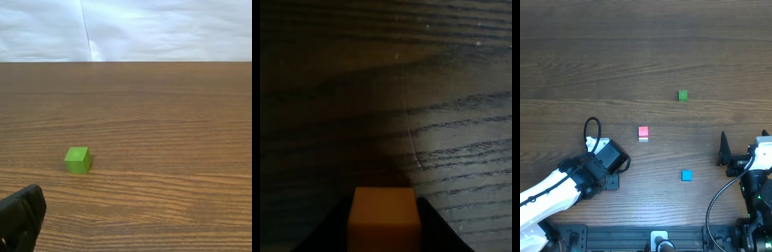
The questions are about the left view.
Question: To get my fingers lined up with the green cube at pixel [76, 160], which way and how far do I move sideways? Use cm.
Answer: Around 11.1 cm left.

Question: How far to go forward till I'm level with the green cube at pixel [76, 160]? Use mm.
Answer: About 181 mm, forward only.

